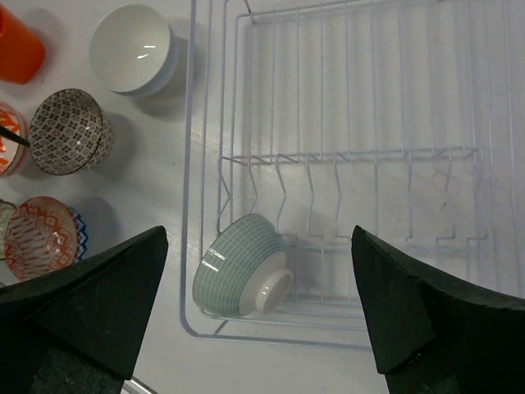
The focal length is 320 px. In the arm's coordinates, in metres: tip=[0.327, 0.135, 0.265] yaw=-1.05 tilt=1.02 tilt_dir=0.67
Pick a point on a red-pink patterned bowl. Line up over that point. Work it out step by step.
Red-pink patterned bowl: pixel (41, 241)
Going straight down, the gripper lands at: (313, 236)
Gap right in the picture ≈ -0.385 m
Gap up in the picture ≈ -0.011 m
Picture right, in the arm's axes = (cos(yaw), sin(yaw)) = (cos(-1.05), sin(-1.05)) = (0.498, -0.867)
Picture up, in the arm's axes = (-sin(yaw), cos(yaw)) = (0.867, 0.498)
Move = gap right * picture right + gap up * picture up = -0.385 * (0.498, -0.867) + (-0.011) * (0.867, 0.498) = (-0.201, 0.328) m
Target = tip + move = (0.327, 0.135) + (-0.201, 0.328) = (0.126, 0.463) m
Distance to move = sqrt((-0.201)^2 + 0.328^2) = 0.385 m
Lined up already (within 0.02 m)? 0.385 >= 0.02, so no
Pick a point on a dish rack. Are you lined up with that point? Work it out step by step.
Dish rack: pixel (371, 114)
Going straight down, the gripper lands at: (313, 236)
Gap right in the picture ≈ 0.072 m
Gap up in the picture ≈ 0.148 m
Picture right, in the arm's axes = (cos(yaw), sin(yaw)) = (cos(-1.05), sin(-1.05)) = (0.498, -0.867)
Picture up, in the arm's axes = (-sin(yaw), cos(yaw)) = (0.867, 0.498)
Move = gap right * picture right + gap up * picture up = 0.072 * (0.498, -0.867) + 0.148 * (0.867, 0.498) = (0.164, 0.011) m
Target = tip + move = (0.327, 0.135) + (0.164, 0.011) = (0.491, 0.146) m
Distance to move = sqrt(0.164^2 + 0.011^2) = 0.164 m
Lined up (within 0.02 m)? 0.164 >= 0.02, so no
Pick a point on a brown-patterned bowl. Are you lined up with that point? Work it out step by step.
Brown-patterned bowl: pixel (70, 130)
Going straight down, the gripper lands at: (313, 236)
Gap right in the picture ≈ -0.347 m
Gap up in the picture ≈ 0.148 m
Picture right, in the arm's axes = (cos(yaw), sin(yaw)) = (cos(-1.05), sin(-1.05)) = (0.498, -0.867)
Picture up, in the arm's axes = (-sin(yaw), cos(yaw)) = (0.867, 0.498)
Move = gap right * picture right + gap up * picture up = -0.347 * (0.498, -0.867) + 0.148 * (0.867, 0.498) = (-0.044, 0.375) m
Target = tip + move = (0.327, 0.135) + (-0.044, 0.375) = (0.283, 0.510) m
Distance to move = sqrt((-0.044)^2 + 0.375^2) = 0.378 m
Lined up (within 0.02 m)? 0.378 >= 0.02, so no
